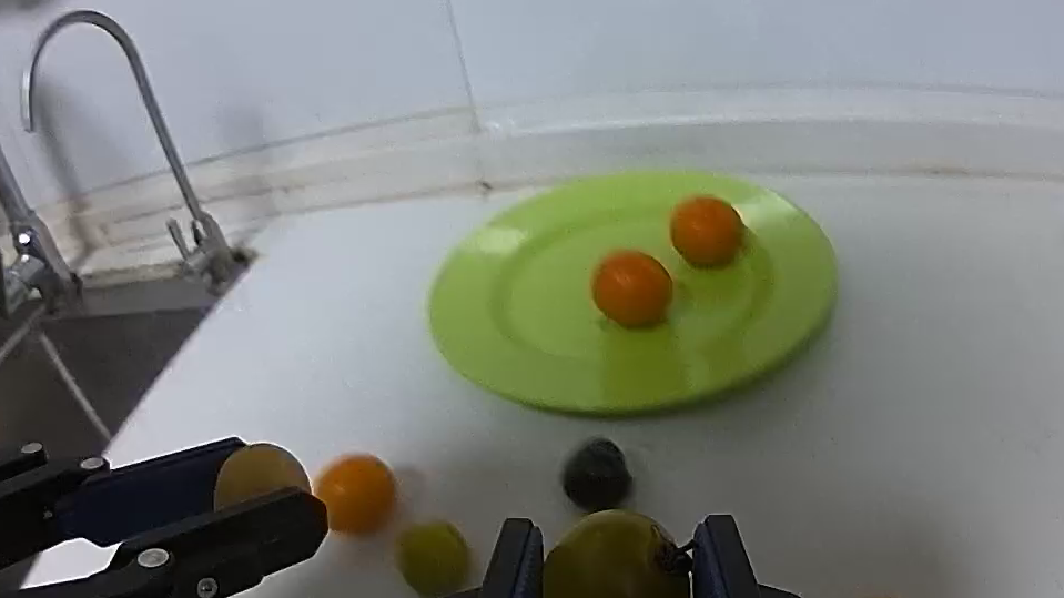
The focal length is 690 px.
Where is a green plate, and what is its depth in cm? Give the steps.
Pixel: (517, 323)
Opposite edges: (431, 322), (835, 262)
Size in pixels = sqrt((835 - 431)^2 + (322 - 262)^2) = 408 px
Physical size ≈ 21.4 cm
Depth = focal length * physical size / size in pixels = 690 * 21.4 / 408 = 36.2 cm
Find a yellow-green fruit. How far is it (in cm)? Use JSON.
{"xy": [616, 578], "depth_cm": 10.8}
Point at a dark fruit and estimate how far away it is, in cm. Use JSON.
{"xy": [597, 478], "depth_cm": 25.7}
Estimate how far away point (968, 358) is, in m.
0.30
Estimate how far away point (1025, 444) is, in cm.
25.9
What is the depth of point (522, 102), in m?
0.48
